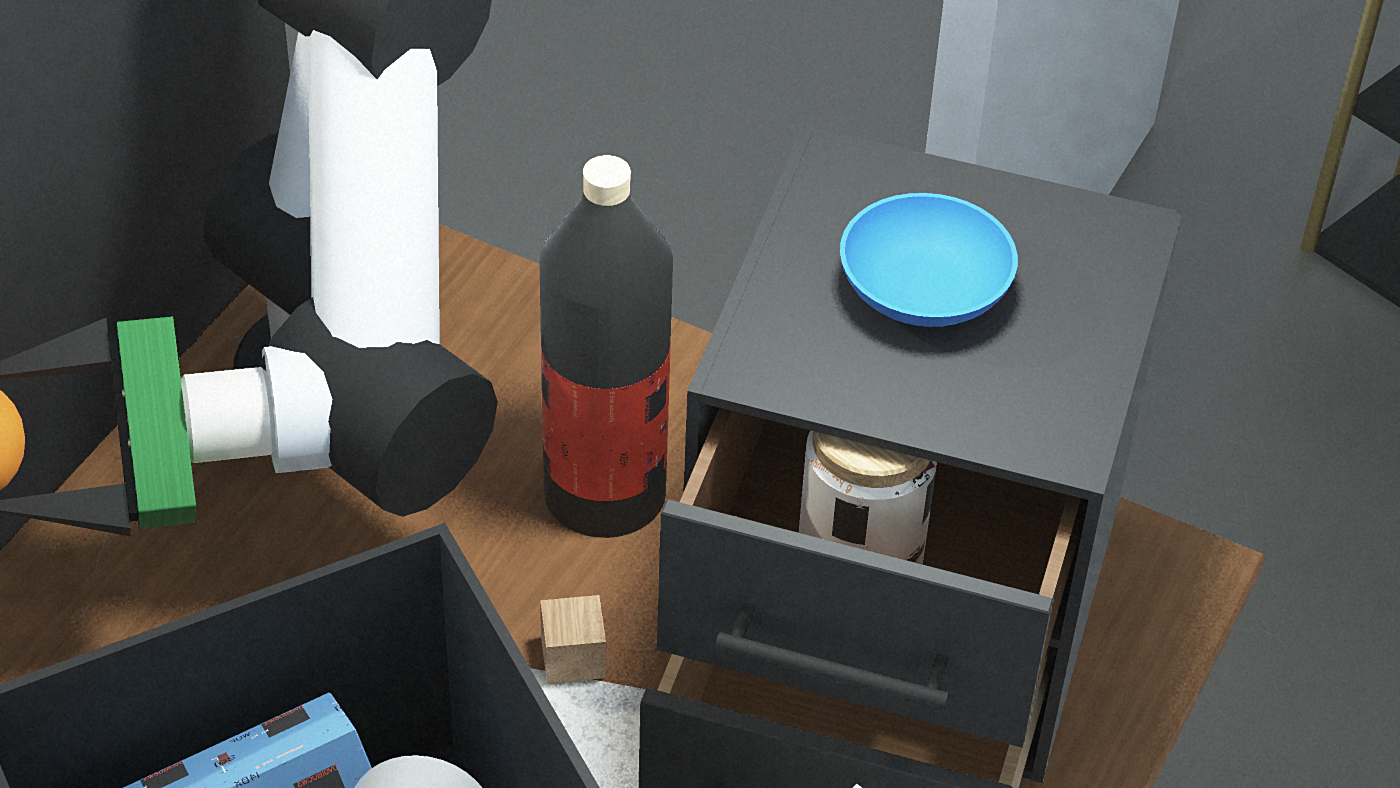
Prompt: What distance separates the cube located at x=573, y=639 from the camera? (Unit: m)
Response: About 1.81 m.

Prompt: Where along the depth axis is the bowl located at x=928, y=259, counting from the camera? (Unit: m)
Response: 1.70 m from the camera.

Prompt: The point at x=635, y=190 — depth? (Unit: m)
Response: The depth is 3.12 m.

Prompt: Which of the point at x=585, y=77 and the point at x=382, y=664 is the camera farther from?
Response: That would be the point at x=585, y=77.

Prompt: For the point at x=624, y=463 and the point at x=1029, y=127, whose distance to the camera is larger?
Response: The point at x=1029, y=127 is more distant.

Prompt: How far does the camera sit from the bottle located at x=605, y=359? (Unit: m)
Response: The bottle located at x=605, y=359 sits about 1.79 m away.

